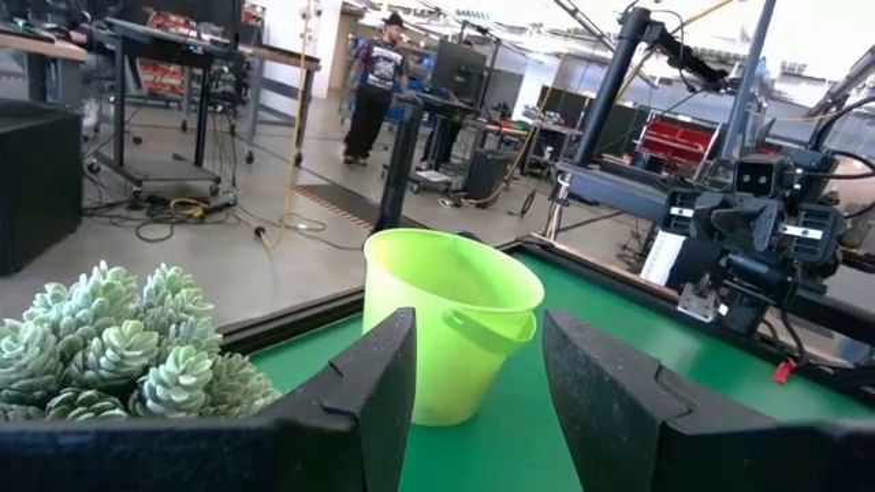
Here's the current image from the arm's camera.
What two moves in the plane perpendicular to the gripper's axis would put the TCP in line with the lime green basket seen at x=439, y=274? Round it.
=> Shift 1 inch to the left and 4 inches down.
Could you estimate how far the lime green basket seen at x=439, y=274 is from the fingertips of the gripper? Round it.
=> My estimate: 13 inches.
